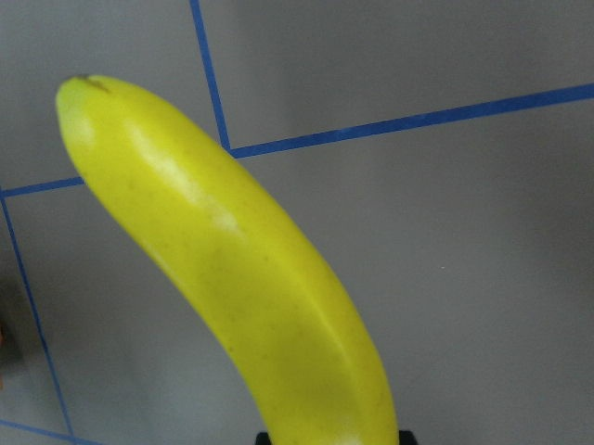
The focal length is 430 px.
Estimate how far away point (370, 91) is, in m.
0.350
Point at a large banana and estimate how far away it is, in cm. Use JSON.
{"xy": [275, 305], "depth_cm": 12.3}
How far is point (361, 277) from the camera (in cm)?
39.6
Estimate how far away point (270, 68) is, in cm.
38.3
